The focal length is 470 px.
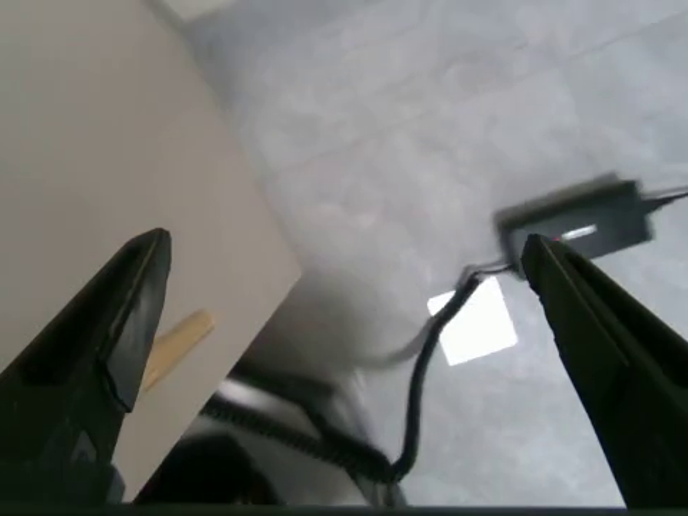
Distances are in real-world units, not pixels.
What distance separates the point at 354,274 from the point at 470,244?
0.194 meters

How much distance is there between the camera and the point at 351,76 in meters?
0.753

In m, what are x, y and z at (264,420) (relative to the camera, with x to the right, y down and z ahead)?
(-0.102, 0.208, 0.597)

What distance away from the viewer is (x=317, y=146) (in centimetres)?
76.6

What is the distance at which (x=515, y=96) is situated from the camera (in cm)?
74.7

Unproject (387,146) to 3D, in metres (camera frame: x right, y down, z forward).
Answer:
(0.069, -0.179, 0.764)

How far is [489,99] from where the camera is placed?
2.470 ft

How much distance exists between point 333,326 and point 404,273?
15.5 centimetres

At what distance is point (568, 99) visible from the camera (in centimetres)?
74.3

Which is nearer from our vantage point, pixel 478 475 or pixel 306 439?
pixel 306 439

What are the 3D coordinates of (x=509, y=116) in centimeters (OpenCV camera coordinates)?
(25.8, -22.2, 75.2)

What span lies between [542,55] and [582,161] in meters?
0.175

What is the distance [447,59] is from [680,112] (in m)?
0.363

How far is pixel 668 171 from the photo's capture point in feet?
2.489

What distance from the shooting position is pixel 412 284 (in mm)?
791

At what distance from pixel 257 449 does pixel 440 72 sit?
0.626 m

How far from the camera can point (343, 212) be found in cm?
77.6

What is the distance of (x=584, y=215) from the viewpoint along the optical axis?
745 millimetres

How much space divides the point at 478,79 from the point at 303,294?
0.447 meters
